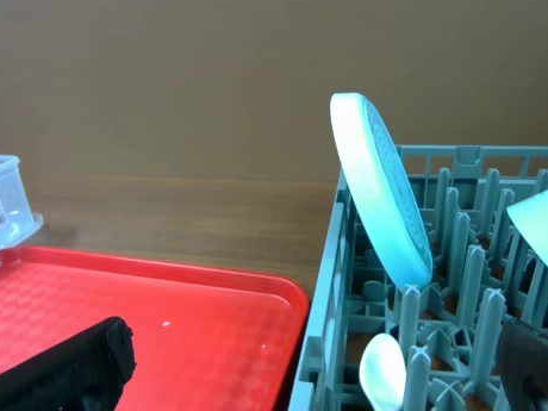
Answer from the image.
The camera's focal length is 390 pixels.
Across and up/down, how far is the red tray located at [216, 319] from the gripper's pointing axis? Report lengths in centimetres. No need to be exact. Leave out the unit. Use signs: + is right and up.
(-9, -18)
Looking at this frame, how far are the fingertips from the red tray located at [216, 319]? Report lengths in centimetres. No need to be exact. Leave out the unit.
29
